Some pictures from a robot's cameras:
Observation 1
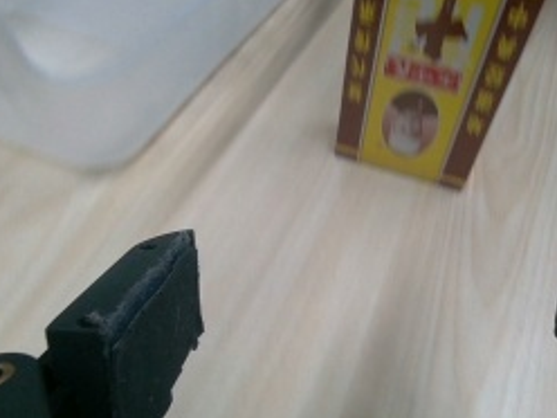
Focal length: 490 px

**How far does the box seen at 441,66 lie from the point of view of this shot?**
Close to 16.8 cm.

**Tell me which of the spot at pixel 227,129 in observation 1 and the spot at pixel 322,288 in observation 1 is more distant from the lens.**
The spot at pixel 227,129 in observation 1 is the more distant one.

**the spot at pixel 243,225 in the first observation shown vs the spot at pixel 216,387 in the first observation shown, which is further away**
Probably the spot at pixel 243,225 in the first observation shown.

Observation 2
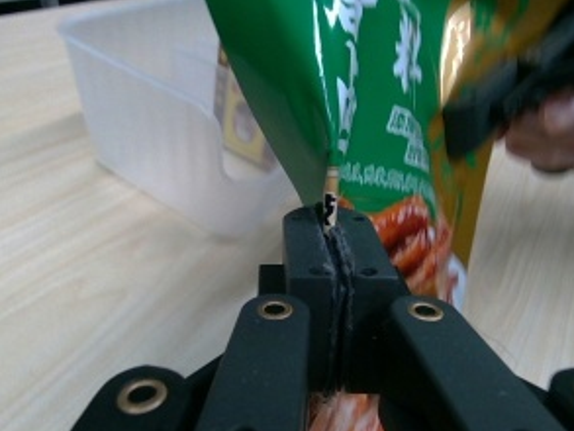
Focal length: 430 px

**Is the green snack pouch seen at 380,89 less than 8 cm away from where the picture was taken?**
No

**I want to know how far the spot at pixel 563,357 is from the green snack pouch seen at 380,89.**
My estimate is 21.5 cm.

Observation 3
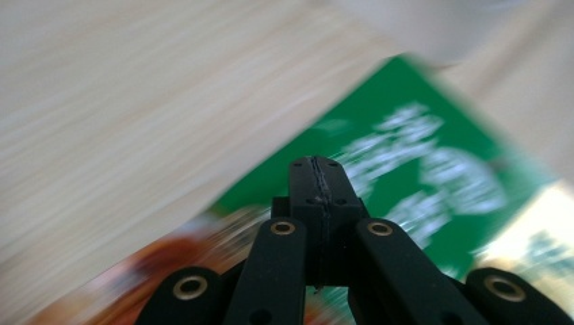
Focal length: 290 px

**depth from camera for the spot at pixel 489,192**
The depth is 15.4 cm.

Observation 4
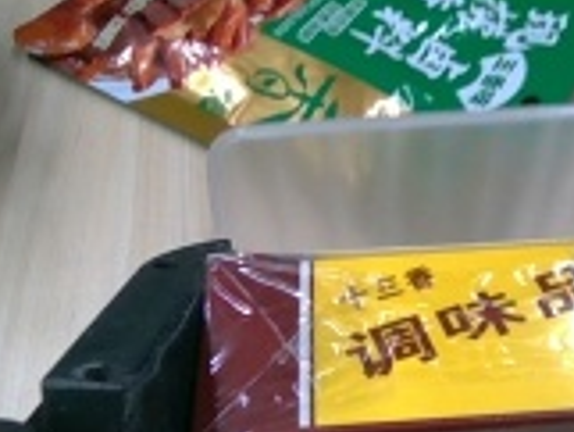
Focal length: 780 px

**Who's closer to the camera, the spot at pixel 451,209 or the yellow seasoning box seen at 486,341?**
That's the yellow seasoning box seen at 486,341.

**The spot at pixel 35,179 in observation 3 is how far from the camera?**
Approximately 16.1 cm.

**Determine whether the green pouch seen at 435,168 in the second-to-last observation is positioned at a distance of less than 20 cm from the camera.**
Yes

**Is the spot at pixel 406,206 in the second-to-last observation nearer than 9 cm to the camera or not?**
No

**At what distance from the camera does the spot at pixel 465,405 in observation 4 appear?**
I'd say 6.4 cm.

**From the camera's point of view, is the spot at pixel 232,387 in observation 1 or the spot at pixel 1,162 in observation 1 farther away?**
The spot at pixel 1,162 in observation 1 is farther.

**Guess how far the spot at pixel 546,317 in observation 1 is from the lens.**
16.8 cm from the camera.

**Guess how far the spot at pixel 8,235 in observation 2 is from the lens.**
The camera is 23.3 cm from the spot at pixel 8,235 in observation 2.

